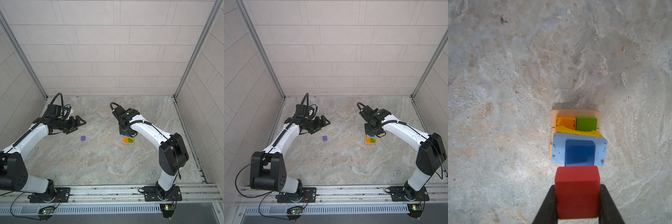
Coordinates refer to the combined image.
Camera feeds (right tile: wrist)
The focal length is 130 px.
[INFO] side offset from the fingertips to the orange brick near (x=565, y=122): left: 1.7cm
[INFO] the light-blue brick near (x=559, y=149) offset left or right of the fingertips: left: 1.9cm
[INFO] shift to point the jaws at the green brick near (x=586, y=123): right: 1.3cm, then up: 0.4cm
